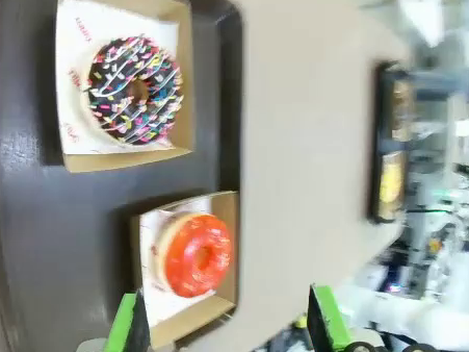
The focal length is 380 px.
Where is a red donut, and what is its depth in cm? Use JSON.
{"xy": [194, 247], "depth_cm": 37.5}
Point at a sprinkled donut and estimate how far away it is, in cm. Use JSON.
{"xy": [134, 80], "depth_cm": 29.3}
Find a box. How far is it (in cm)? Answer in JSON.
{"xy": [90, 150], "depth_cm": 30.5}
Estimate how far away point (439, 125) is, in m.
2.46
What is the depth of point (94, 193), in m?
0.32
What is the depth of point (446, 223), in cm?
252.1
